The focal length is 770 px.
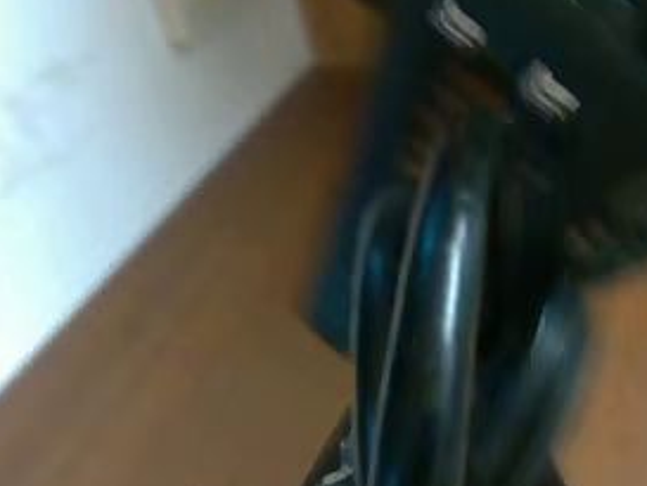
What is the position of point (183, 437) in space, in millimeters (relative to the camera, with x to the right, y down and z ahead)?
(-94, 133, 564)

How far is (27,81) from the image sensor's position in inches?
24.68

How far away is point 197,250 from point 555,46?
0.633 meters

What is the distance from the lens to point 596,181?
11.9 centimetres

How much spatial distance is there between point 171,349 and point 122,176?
7.27 inches

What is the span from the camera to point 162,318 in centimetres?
66.9

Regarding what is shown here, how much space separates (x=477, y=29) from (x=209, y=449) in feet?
1.531

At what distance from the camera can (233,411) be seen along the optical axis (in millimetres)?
570

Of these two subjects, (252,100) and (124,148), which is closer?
(124,148)

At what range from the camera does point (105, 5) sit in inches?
26.99

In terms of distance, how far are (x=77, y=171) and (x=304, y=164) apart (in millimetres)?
229

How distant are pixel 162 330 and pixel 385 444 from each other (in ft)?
1.982

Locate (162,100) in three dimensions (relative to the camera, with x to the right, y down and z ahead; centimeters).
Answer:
(-15.5, -14.0, 76.5)

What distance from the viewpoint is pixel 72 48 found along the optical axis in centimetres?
66.1

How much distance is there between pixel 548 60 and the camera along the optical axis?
12.1 cm

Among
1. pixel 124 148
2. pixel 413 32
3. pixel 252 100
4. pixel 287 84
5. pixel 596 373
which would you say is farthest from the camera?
pixel 287 84

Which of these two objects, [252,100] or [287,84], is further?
[287,84]

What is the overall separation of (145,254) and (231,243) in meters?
0.083

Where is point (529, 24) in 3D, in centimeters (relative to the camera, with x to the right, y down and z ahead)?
(3.4, -3.6, 12.2)

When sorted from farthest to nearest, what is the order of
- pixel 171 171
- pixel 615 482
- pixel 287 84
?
pixel 287 84, pixel 171 171, pixel 615 482

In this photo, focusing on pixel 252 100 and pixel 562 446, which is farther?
pixel 252 100

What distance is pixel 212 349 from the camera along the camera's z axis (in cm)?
62.6

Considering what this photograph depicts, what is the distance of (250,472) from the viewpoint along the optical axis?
526mm
